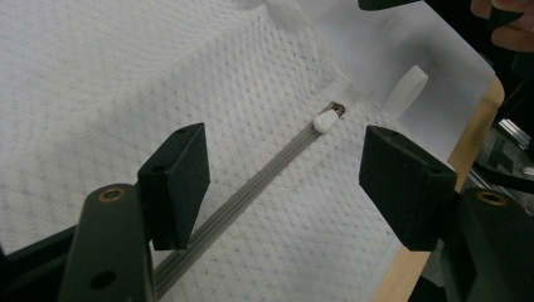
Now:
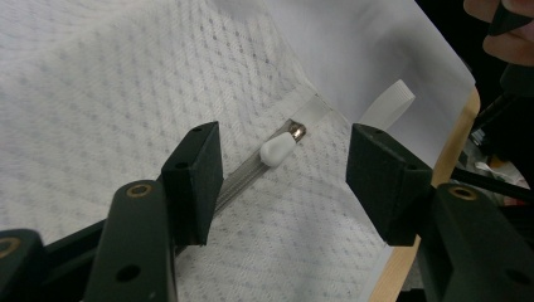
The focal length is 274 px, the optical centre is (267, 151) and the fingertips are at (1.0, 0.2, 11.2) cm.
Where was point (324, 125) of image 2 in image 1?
[359, 105]
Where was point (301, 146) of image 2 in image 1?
[342, 119]
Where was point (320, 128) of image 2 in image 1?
[356, 107]
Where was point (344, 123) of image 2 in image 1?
[374, 105]
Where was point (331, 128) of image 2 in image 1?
[365, 108]
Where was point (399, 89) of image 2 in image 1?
[415, 72]
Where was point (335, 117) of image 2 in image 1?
[367, 100]
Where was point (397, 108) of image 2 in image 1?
[414, 87]
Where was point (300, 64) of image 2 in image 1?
[337, 63]
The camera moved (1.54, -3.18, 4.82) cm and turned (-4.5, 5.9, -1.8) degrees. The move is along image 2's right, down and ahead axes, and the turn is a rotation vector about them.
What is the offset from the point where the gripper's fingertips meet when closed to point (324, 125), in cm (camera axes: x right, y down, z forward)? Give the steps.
Match in image 1: (359, 105)
Lens distortion: small
Without the rotation = (359, 105) rotated by (4.5, -5.9, 1.8) degrees = (331, 87)
Disparity in y = 87 - 125 = -38 px
Pixels from centre = 87 - 151 = -64 px
Depth = (focal length × move down - pixels from centre × move ahead) / disparity = (274 × (-3.18) - (-64) × 4.82) / (-38) = (-871.32 - (-308.48)) / (-38) = -562.84 / (-38) = 14.8 cm
Right of the camera = (x - centre x) × depth / focal length = (324 - 267) × 14.8 / 274 = 3.1 cm
Down from the camera = (y - centre y) × depth / focal length = (125 - 151) × 14.8 / 274 = -1.4 cm
Offset = (right, down, depth) - fingertips = (3.1, -1.4, 14.8) - (1.0, 0.2, 11.2) = (2.1, -1.6, 3.6) cm
Would the fingertips close on that exact spot? no
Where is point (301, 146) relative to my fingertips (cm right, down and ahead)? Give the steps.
Match in image 1: (342, 119)
Lens distortion: small
Without the rotation = (342, 119) rotated by (4.5, -5.9, 1.8) degrees = (314, 100)
Disparity in y = 100 - 146 = -46 px
Pixels from centre = 100 - 151 = -51 px
Depth = (focal length × move down - pixels from centre × move ahead) / disparity = (274 × (-3.18) - (-51) × 4.82) / (-46) = (-871.32 - (-245.82)) / (-46) = -625.5 / (-46) = 13.6 cm
Right of the camera = (x - centre x) × depth / focal length = (301 - 267) × 13.6 / 274 = 1.7 cm
Down from the camera = (y - centre y) × depth / focal length = (146 - 151) × 13.6 / 274 = -0.2 cm
Offset = (right, down, depth) - fingertips = (1.7, -0.2, 13.6) - (1.0, 0.2, 11.2) = (0.7, -0.4, 2.4) cm
Would the fingertips close on that exact spot? no
